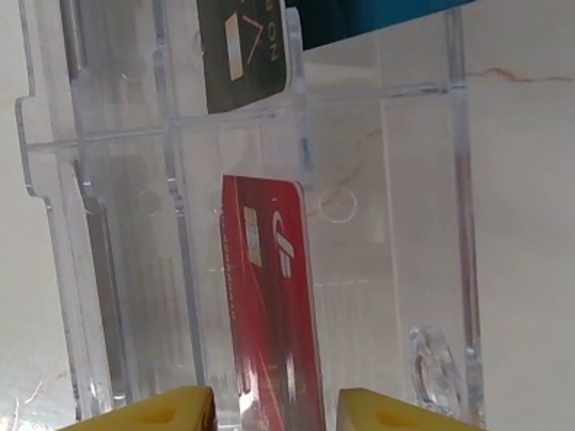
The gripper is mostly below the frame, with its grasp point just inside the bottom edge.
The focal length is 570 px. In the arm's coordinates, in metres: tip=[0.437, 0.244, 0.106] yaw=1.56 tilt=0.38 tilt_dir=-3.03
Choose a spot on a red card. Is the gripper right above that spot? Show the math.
Red card: at (268, 296)
Where the gripper would land: (277, 395)
Gap right in the image ≈ -0.002 m
Gap up in the image ≈ 0.017 m
Image right, in the arm's axes = (cos(yaw), sin(yaw)) = (cos(1.56), sin(1.56)) = (0.011, 1.000)
Image up, in the arm's axes = (-sin(yaw), cos(yaw)) = (-1.000, 0.011)
Move = gap right × image right + gap up × image up = -0.002 × (0.011, 1.000) + 0.017 × (-1.000, 0.011) = (-0.017, -0.002) m
Goal = tip + move = (0.437, 0.244) + (-0.017, -0.002) = (0.420, 0.242) m
Length of the move = √((-0.017)² + (-0.002)²) = 0.017 m
Lined up (within 0.02 m)? 0.017 < 0.02, so yes
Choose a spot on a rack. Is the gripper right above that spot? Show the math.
Rack: at (96, 223)
Where the gripper would land: (277, 395)
Gap right in the image ≈ -0.060 m
Gap up in the image ≈ 0.020 m
Image right, in the arm's axes = (cos(yaw), sin(yaw)) = (cos(1.56), sin(1.56)) = (0.011, 1.000)
Image up, in the arm's axes = (-sin(yaw), cos(yaw)) = (-1.000, 0.011)
Move = gap right × image right + gap up × image up = -0.060 × (0.011, 1.000) + 0.020 × (-1.000, 0.011) = (-0.021, -0.060) m
Goal = tip + move = (0.437, 0.244) + (-0.021, -0.060) = (0.416, 0.184) m
Length of the move = √((-0.021)² + (-0.060)²) = 0.064 m
Lined up (within 0.02 m)? 0.064 ≥ 0.02, so no
